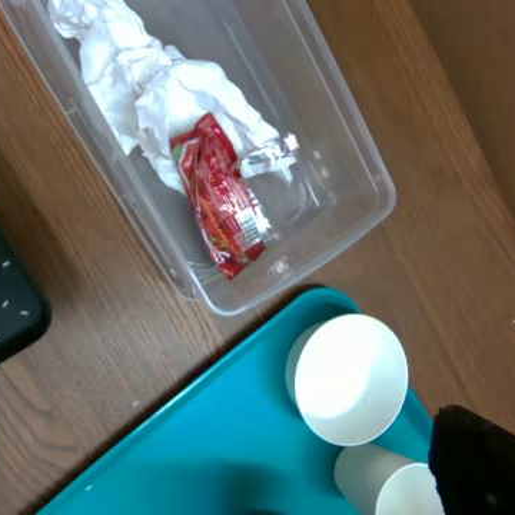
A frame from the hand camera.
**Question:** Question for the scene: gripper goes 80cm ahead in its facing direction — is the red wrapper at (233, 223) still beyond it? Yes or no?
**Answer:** no

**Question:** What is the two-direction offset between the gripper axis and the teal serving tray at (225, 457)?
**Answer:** 1.3cm right and 29.0cm down.

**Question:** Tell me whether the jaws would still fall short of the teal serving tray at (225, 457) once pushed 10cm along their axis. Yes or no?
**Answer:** yes

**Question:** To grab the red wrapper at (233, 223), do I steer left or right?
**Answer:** From what I can see, right.

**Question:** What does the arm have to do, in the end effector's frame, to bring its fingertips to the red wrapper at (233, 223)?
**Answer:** Go 1.9cm right, 8.1cm down and 31.3cm forward.

